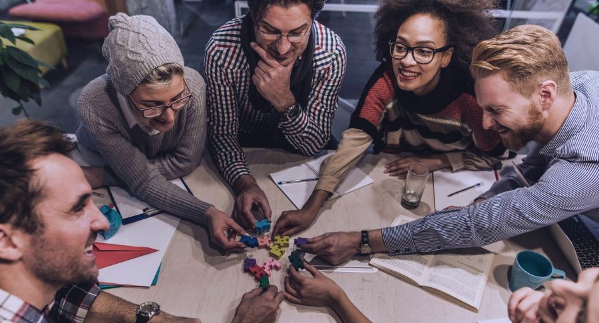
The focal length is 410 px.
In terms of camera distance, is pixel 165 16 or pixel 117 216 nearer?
pixel 117 216

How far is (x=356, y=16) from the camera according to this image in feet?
17.7

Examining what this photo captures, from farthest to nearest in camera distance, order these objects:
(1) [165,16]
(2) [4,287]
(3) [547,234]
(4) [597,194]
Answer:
1. (1) [165,16]
2. (3) [547,234]
3. (4) [597,194]
4. (2) [4,287]

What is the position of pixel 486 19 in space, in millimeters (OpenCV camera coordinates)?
(831, -631, 1811)

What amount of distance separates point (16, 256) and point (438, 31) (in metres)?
1.65

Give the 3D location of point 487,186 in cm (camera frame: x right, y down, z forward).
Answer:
(85, 11, 185)

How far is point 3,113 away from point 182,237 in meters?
3.09

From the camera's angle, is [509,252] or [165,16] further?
[165,16]

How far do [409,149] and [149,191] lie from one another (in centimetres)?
126

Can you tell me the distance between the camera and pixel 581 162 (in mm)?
1363

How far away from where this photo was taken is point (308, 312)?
4.35ft

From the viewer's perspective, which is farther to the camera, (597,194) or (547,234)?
(547,234)

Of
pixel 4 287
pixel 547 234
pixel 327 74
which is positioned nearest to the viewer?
pixel 4 287

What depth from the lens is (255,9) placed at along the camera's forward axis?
1633 millimetres

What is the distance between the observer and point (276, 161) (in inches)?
77.3

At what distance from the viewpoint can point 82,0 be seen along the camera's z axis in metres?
3.12

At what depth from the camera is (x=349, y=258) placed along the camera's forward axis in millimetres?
1506

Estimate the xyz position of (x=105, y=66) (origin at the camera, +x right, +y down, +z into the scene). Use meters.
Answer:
(-1.81, -0.89, 3.81)

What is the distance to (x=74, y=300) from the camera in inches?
48.8

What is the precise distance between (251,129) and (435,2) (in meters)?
1.08

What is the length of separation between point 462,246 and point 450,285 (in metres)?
0.17

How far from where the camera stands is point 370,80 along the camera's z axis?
77.0 inches

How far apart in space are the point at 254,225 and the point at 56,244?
2.35 feet
